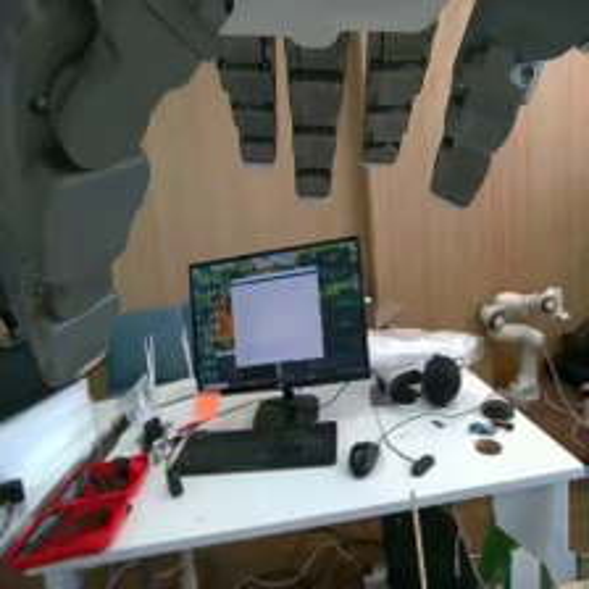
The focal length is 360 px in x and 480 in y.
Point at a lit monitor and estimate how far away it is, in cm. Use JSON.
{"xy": [280, 316], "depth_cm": 110.1}
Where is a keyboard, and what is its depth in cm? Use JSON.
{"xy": [259, 450], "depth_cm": 95.8}
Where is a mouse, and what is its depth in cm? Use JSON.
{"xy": [361, 458], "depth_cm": 84.2}
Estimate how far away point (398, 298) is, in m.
2.620
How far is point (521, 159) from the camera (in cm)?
266.0
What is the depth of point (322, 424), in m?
1.027
